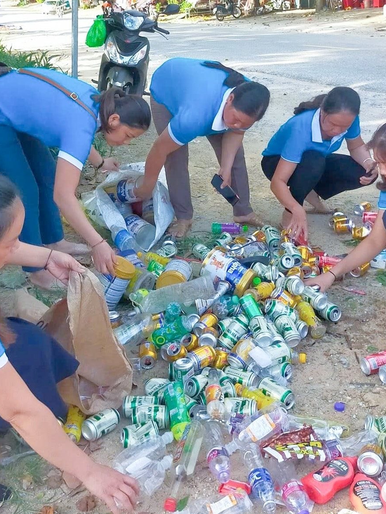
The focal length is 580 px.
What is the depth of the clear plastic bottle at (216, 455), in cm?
222.3
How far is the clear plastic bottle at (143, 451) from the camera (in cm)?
232.6
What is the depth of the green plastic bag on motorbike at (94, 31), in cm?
621.9
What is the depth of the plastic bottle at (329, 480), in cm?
209.8
